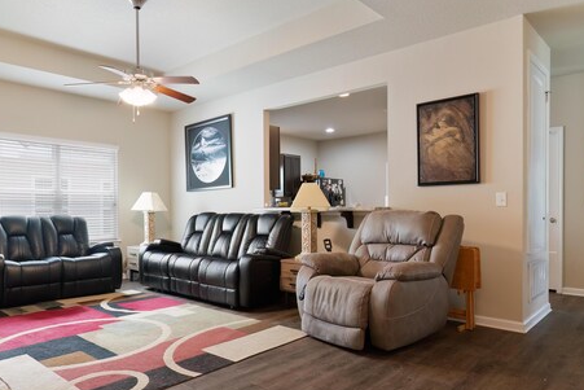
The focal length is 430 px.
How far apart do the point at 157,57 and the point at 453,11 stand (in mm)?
3366

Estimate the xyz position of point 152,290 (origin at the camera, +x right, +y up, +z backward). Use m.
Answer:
(-1.83, -1.25, -5.36)

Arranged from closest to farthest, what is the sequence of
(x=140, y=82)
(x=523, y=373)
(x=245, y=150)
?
(x=523, y=373) → (x=140, y=82) → (x=245, y=150)

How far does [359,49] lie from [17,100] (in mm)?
4279

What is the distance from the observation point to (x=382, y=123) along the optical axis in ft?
28.7

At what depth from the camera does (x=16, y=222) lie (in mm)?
4977

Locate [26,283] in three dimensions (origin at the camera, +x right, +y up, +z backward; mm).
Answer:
(-2944, -972, -4421)

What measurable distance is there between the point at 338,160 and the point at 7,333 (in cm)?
807

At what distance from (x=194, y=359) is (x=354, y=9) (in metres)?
3.27

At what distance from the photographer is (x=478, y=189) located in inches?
162

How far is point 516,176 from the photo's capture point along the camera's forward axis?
3.93 metres

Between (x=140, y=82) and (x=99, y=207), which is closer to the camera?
(x=140, y=82)

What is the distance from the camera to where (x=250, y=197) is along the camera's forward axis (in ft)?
19.5

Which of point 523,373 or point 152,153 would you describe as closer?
point 523,373

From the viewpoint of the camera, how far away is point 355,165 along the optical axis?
10044 millimetres

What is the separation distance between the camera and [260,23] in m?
4.54

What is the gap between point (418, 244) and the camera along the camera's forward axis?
3771 millimetres

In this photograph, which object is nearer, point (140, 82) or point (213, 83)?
point (140, 82)

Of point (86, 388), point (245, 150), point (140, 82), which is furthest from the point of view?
point (245, 150)

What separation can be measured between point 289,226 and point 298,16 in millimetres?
2237

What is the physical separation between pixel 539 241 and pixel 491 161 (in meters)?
1.07

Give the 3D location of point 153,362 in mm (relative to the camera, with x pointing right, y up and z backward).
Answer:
(-956, -1153, -2799)

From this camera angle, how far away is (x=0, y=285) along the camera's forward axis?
13.8ft
